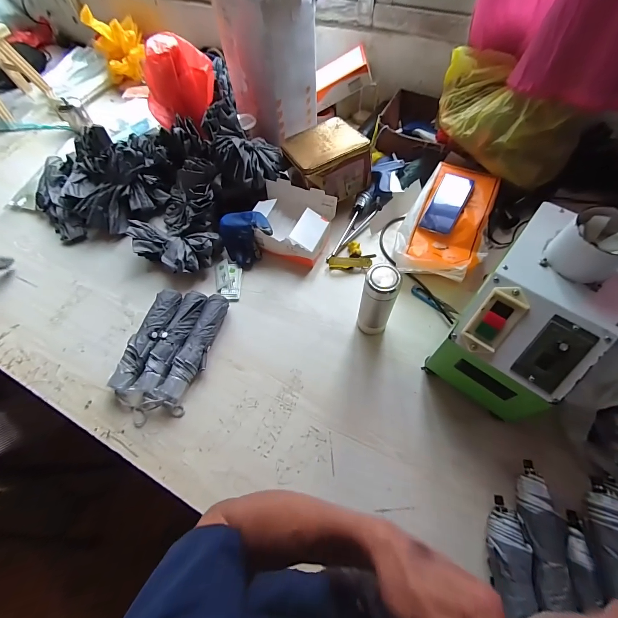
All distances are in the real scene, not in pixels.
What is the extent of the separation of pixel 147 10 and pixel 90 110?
545 millimetres

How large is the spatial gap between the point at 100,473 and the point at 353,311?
1.603m

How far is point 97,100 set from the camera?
1.133m

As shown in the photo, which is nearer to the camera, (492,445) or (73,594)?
(492,445)

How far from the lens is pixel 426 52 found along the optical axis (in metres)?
0.892

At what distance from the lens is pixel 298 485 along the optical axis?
55.4 cm

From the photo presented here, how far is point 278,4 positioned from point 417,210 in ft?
1.758

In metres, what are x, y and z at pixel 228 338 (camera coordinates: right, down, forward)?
(-0.183, 0.067, 0.702)

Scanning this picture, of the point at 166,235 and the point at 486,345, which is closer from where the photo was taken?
the point at 486,345

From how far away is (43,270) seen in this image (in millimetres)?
814

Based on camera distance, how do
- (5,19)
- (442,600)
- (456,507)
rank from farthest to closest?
(5,19)
(456,507)
(442,600)

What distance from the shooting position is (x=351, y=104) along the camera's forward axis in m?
1.006

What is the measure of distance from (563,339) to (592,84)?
530 millimetres

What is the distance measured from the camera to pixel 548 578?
43.2 centimetres

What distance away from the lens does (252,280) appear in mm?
769

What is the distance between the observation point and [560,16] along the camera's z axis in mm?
563

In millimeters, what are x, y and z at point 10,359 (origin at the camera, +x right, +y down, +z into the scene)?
(-714, 120, 738)

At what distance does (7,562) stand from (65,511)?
25.9 centimetres

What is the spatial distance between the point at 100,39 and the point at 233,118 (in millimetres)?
899

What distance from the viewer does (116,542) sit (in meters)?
1.517

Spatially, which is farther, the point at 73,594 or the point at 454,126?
the point at 73,594

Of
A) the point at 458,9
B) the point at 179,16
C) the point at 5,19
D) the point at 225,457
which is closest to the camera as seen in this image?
the point at 225,457

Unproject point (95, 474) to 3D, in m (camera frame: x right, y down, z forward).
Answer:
(-1.041, 0.808, 1.504)
